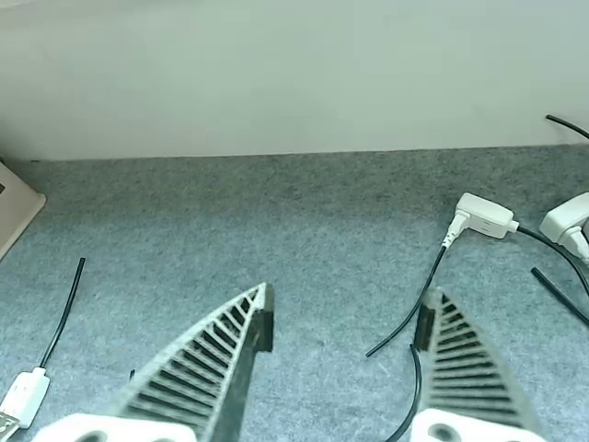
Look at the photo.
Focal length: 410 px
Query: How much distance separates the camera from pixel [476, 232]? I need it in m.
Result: Close to 0.408 m.
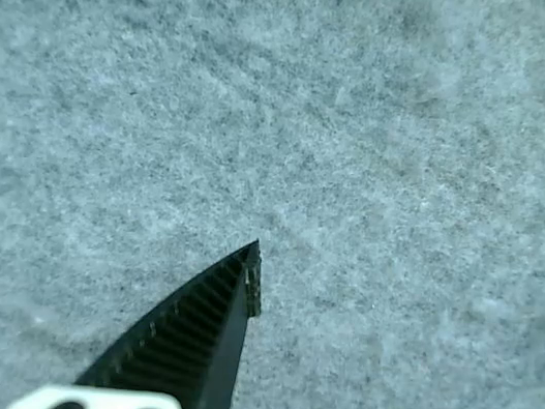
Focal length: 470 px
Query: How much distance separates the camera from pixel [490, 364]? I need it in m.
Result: Close to 0.153 m.
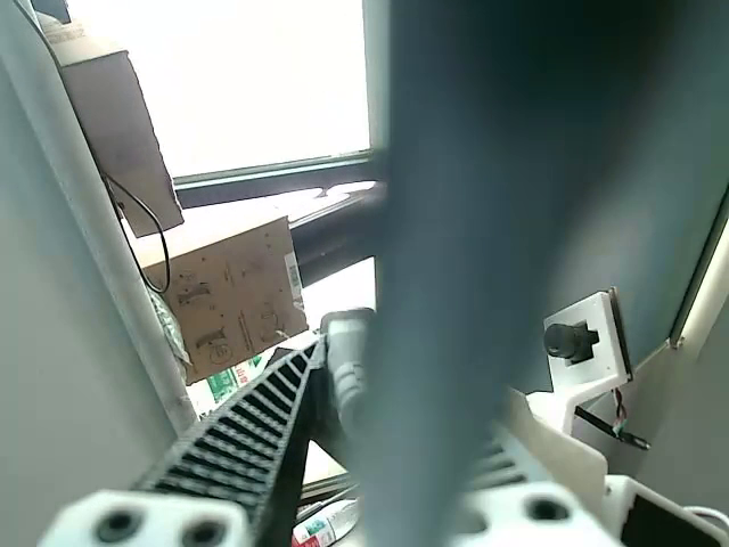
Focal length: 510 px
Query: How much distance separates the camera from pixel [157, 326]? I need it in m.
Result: Close to 0.541 m.
